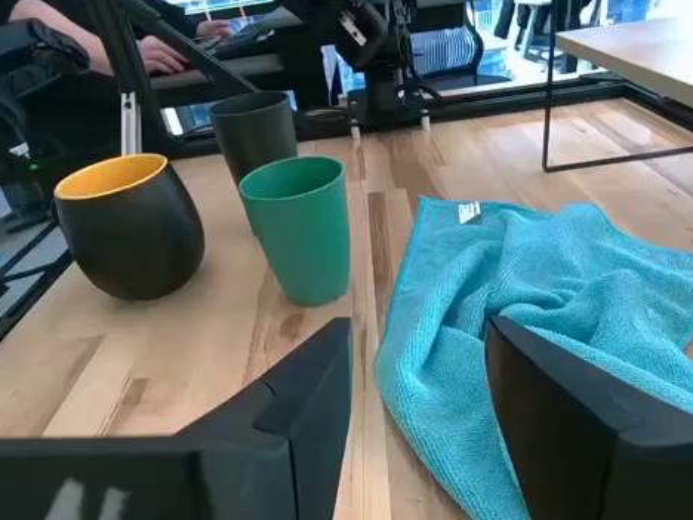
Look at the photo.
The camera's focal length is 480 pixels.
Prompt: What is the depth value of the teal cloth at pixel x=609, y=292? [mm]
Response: The camera is 298 mm from the teal cloth at pixel x=609, y=292.

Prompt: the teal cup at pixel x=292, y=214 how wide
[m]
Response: Around 0.068 m, I'd say.

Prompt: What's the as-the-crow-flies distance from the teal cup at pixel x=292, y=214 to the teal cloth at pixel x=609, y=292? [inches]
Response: Just about 8.3 in.

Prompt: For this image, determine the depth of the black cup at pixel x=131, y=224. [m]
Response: Roughly 0.372 m from the viewpoint.

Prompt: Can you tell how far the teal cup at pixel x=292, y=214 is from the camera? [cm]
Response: Maybe 33.2 cm.

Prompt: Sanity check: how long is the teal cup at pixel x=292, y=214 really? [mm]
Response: 118 mm, roughly.

